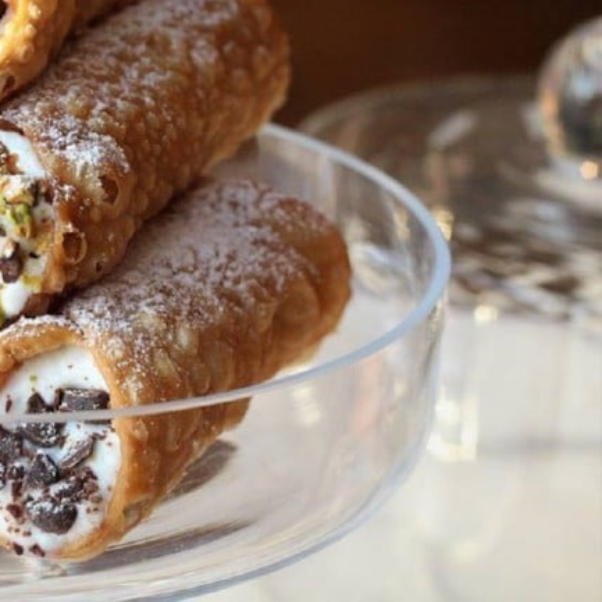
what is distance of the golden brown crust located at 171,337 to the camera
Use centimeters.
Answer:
Estimated at 41.2 cm.
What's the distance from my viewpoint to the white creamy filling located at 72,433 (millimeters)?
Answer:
The white creamy filling located at 72,433 sits about 391 mm away.
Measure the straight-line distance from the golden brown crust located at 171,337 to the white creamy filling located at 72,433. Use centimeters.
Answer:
I'd say 3.1 cm.
